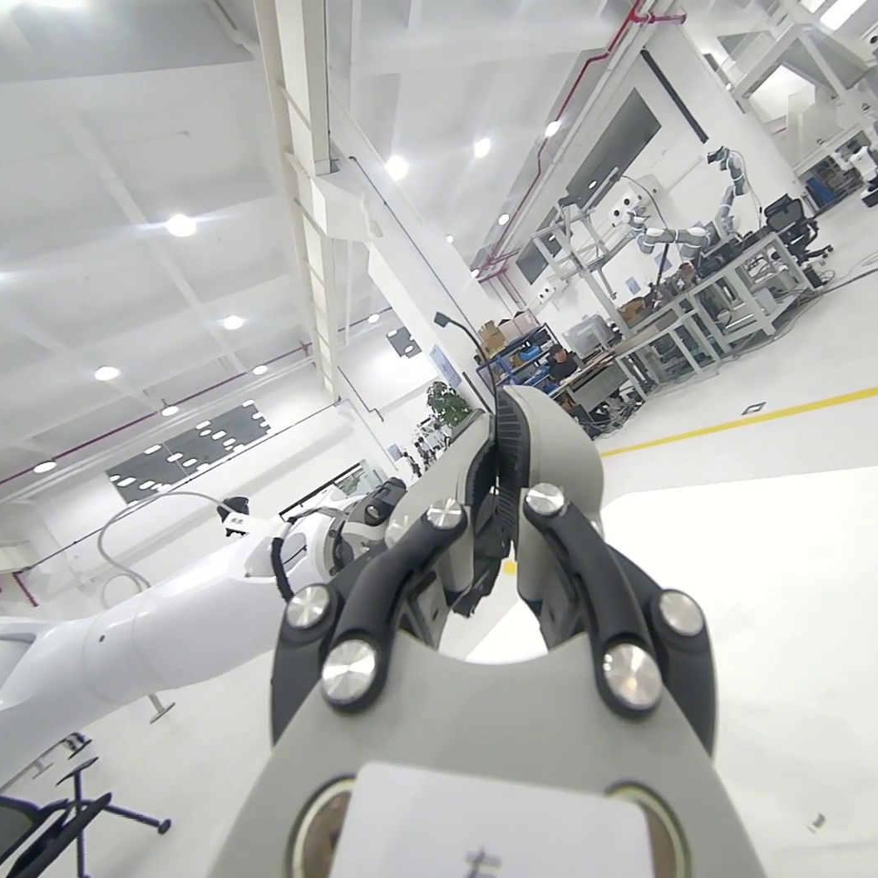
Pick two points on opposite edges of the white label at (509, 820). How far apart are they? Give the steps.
Real span ≈ 3.6 cm
Endpoints: (344, 820), (646, 820)
Apparent span = 646 - 344 = 302 px
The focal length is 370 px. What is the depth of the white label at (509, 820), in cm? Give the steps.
Depth = focal length × real span / apparent span = 370 × 3.6 / 302 = 4.4 cm
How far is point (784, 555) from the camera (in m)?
0.403
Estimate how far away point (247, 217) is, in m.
3.641
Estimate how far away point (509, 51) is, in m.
3.288
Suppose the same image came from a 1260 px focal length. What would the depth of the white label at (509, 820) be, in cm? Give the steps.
Depth = focal length × real span / apparent span = 1260 × 3.6 / 302 = 15.0 cm
